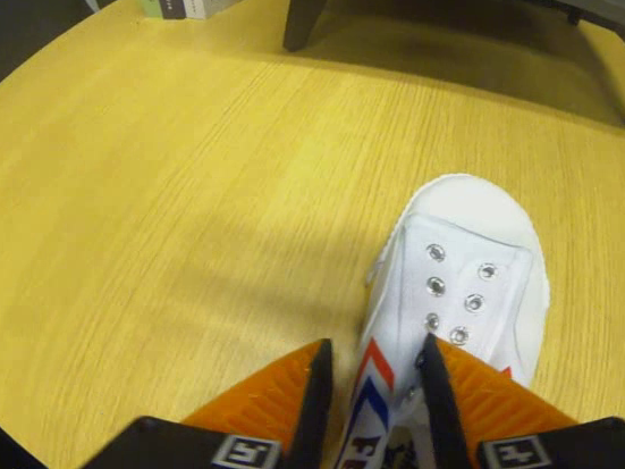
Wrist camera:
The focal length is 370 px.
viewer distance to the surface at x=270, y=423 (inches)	4
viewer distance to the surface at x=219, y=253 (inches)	8
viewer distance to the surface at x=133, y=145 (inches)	10
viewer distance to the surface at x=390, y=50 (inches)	11
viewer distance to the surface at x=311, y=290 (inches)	7
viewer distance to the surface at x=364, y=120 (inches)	9
